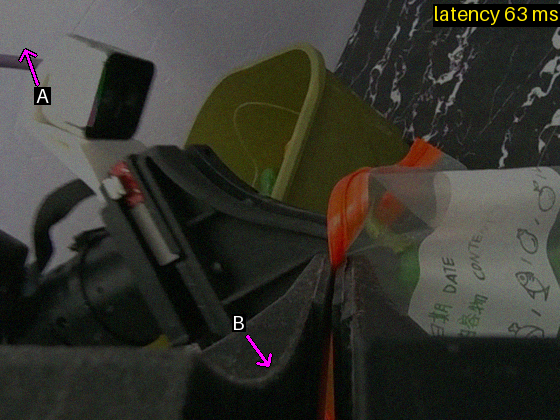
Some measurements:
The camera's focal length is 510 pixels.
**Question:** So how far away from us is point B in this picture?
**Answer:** 7.3cm.

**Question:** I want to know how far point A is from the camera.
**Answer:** 64.7cm.

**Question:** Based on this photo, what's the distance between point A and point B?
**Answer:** 67.7cm.

